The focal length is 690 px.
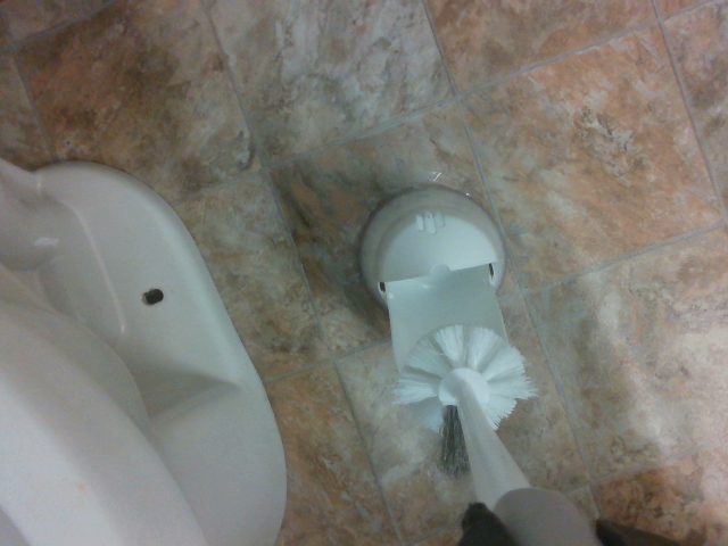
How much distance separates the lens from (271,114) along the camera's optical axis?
676mm

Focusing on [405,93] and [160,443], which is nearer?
[160,443]

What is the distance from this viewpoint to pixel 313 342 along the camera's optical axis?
0.691 m

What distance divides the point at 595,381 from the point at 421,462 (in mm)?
188

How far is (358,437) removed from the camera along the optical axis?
0.694 metres

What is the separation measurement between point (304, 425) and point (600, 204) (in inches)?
14.28

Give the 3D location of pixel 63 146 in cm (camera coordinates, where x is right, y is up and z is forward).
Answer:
(-30.2, 12.0, 69.3)

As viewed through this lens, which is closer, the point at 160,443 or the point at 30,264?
the point at 160,443

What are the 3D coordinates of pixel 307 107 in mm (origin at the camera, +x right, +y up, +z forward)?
(-57, 155, 674)

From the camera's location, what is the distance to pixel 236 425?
2.103 ft

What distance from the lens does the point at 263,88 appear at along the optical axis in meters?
0.675

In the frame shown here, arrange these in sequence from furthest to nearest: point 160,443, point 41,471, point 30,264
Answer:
point 30,264 → point 160,443 → point 41,471

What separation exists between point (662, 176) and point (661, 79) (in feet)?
0.299

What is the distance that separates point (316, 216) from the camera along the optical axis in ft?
2.235

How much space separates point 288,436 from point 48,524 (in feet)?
1.274

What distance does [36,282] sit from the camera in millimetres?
645

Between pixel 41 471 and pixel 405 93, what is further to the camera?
pixel 405 93

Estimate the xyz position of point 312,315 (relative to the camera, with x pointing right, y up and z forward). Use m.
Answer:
(-0.054, -0.049, 0.689)

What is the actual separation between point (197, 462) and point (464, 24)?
0.464 m

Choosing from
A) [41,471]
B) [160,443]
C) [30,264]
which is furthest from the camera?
[30,264]

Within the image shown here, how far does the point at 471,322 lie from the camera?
1.873 feet

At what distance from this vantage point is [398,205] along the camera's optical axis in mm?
635

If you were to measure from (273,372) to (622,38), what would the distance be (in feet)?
1.526
